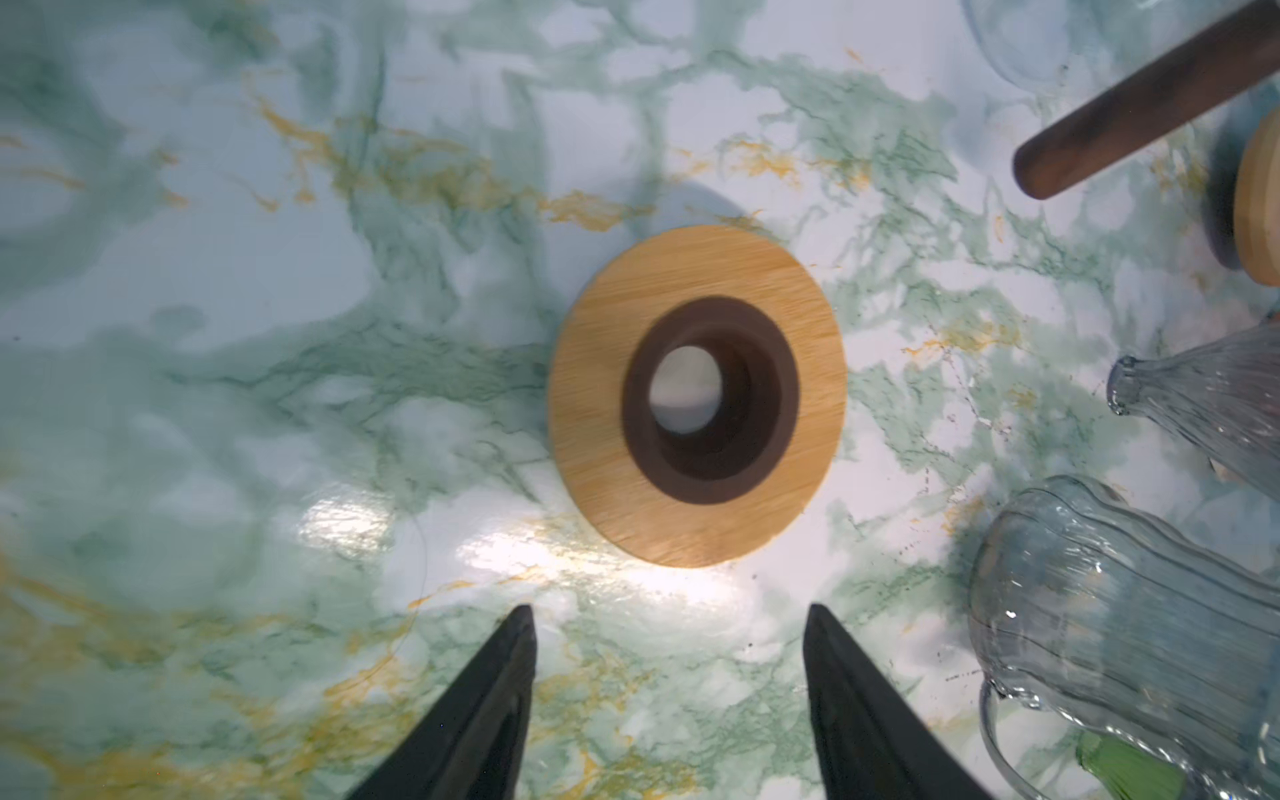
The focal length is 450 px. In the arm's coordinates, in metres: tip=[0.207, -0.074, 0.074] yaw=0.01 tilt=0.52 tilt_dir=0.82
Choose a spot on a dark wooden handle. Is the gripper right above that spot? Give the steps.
Dark wooden handle: at (1100, 135)
Going straight down, the gripper lands at: (610, 538)
Gap right in the picture ≈ 0.159 m
Gap up in the picture ≈ 0.118 m
Picture right, in the arm's axes = (cos(yaw), sin(yaw)) = (cos(0.01), sin(0.01)) = (1.000, 0.010)
Picture up, in the arm's axes = (-sin(yaw), cos(yaw)) = (-0.010, 1.000)
Move = gap right × picture right + gap up × picture up = 0.159 × (1.000, 0.010) + 0.118 × (-0.010, 1.000) = (0.158, 0.120) m
Goal = tip + move = (0.207, -0.074) + (0.158, 0.120) = (0.365, 0.046) m
Distance to move = √(0.158² + 0.120²) = 0.198 m
Lined up (within 0.02 m)? 0.198 ≥ 0.02, so no
